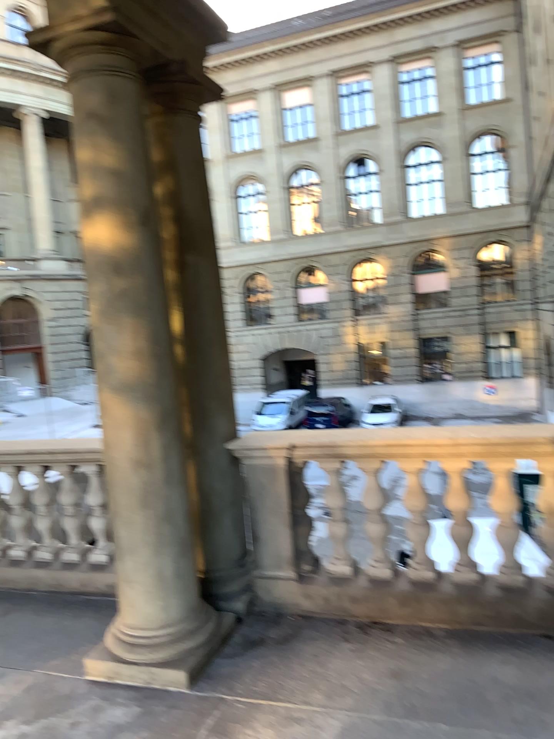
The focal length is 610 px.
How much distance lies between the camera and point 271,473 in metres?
3.45

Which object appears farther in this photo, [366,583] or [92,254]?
[366,583]

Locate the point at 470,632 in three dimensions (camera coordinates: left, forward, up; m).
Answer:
(-0.99, 3.11, -1.38)

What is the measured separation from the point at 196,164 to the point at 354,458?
6.37 feet

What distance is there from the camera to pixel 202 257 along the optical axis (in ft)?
11.7

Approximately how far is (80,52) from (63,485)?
2.63 metres

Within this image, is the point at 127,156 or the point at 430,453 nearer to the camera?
the point at 127,156

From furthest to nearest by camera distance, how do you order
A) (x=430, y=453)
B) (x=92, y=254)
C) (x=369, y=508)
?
(x=369, y=508), (x=430, y=453), (x=92, y=254)

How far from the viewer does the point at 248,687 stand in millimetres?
2793

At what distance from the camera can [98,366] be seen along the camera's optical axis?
2.98m

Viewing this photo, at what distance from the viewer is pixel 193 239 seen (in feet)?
11.7

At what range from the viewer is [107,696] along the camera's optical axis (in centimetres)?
283

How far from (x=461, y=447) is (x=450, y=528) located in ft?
1.57

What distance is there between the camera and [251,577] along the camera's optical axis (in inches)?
142

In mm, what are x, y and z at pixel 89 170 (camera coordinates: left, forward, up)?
(885, 2906, 907)

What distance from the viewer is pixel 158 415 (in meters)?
2.99

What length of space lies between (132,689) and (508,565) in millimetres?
1968

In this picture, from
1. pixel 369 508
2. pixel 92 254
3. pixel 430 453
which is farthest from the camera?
pixel 369 508

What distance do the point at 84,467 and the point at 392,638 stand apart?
7.20 feet

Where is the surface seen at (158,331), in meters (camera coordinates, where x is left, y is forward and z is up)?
(0.58, 3.01, 0.14)

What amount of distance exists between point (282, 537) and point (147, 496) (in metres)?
0.93

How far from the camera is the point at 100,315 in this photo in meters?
2.94

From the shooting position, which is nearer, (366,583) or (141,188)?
(141,188)
